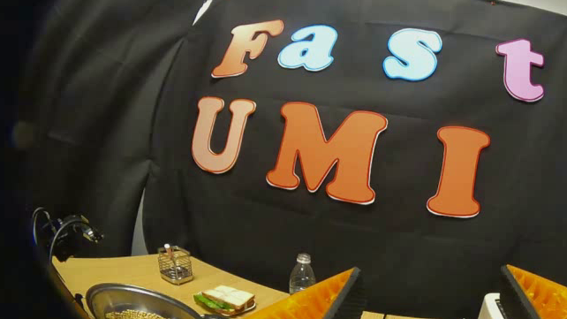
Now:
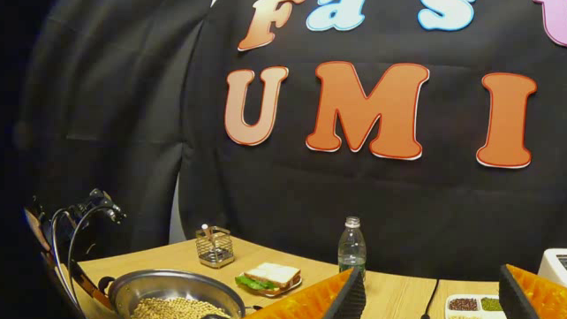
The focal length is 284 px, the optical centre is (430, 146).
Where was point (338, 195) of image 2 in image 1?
[293, 231]
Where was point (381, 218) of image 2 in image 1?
[332, 256]
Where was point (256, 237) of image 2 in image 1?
[214, 260]
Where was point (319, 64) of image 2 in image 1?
[285, 102]
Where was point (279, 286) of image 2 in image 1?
[234, 308]
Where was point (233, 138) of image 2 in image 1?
[199, 163]
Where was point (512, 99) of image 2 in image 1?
[465, 152]
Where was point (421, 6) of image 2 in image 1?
[388, 53]
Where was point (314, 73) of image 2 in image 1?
[280, 111]
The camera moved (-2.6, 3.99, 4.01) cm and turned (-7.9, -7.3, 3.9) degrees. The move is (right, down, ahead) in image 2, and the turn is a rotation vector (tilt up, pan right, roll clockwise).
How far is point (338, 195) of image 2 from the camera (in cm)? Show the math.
In image 1: (293, 231)
Lens distortion: too large to triangulate
Depth by eye ≈ 74.6 cm
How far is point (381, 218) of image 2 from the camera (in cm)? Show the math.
In image 1: (332, 256)
Lens distortion: too large to triangulate
Depth by eye ≈ 74.5 cm
